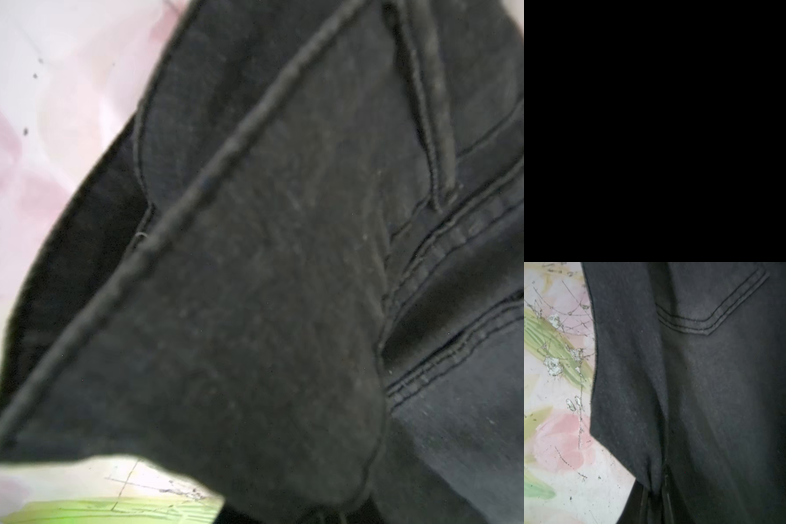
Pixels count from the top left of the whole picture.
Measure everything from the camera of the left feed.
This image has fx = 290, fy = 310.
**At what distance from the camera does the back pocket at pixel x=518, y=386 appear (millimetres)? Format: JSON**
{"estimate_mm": 123}

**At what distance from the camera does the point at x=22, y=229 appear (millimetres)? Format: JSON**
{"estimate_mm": 142}

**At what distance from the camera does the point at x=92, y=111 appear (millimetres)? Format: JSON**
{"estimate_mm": 120}

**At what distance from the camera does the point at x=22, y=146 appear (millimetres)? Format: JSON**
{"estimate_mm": 128}

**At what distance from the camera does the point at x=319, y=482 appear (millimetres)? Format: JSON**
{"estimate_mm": 63}

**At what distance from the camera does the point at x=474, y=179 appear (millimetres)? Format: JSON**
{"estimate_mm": 95}

